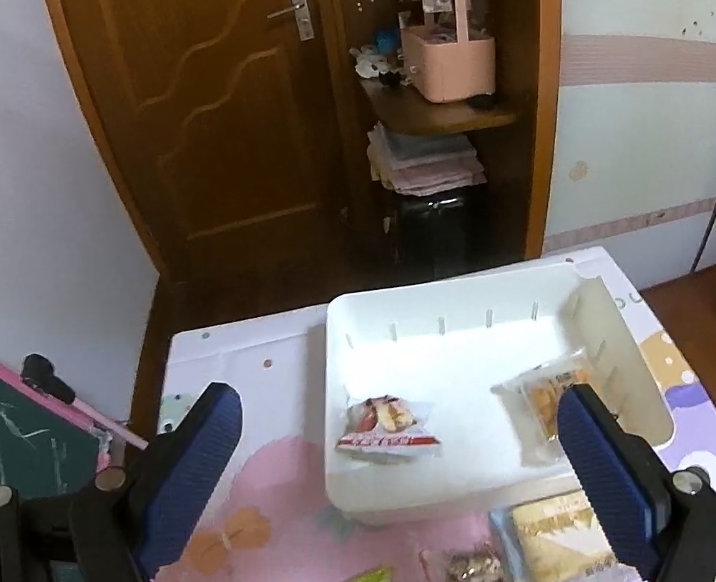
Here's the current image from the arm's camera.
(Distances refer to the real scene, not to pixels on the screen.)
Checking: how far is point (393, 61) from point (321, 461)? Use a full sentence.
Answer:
Point (321, 461) lies at a distance from point (393, 61) of about 107.6 centimetres.
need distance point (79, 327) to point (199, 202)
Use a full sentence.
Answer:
The segment joining point (79, 327) and point (199, 202) has a length of 67.3 centimetres.
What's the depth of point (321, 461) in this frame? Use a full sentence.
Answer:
Looking through the camera, point (321, 461) is about 44.5 centimetres away.
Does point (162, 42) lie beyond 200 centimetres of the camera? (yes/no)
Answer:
No
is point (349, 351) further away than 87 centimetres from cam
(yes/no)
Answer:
No
